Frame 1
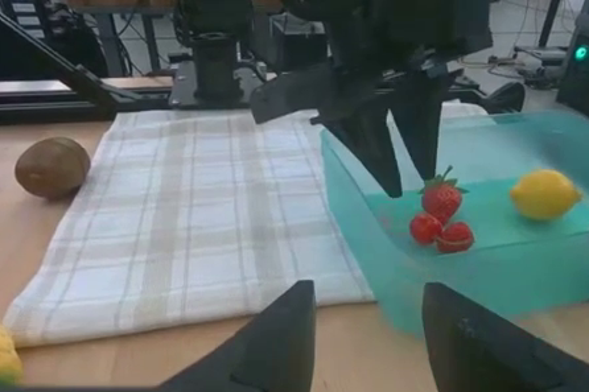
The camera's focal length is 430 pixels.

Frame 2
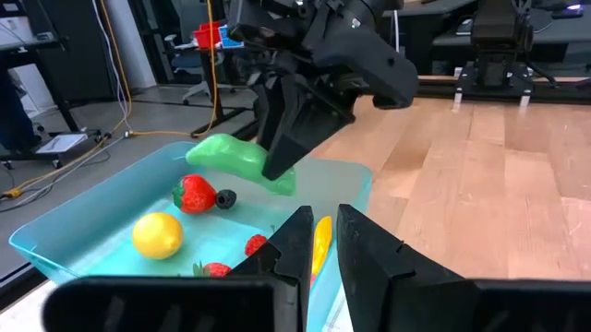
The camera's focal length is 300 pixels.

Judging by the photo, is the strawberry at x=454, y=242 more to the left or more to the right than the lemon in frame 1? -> Left.
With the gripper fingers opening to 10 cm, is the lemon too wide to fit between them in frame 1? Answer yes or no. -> No.
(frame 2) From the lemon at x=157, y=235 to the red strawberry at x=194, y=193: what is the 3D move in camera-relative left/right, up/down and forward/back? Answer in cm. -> 1.2 cm to the right, 3.3 cm up and 6.2 cm forward.
